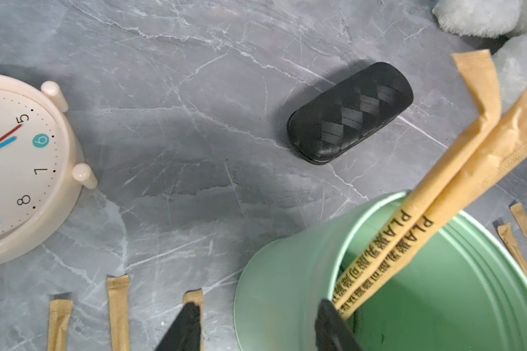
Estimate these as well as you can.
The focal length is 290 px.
How far are the gripper fingertips from the black case seen at x=353, y=110?
~22.8 centimeters.
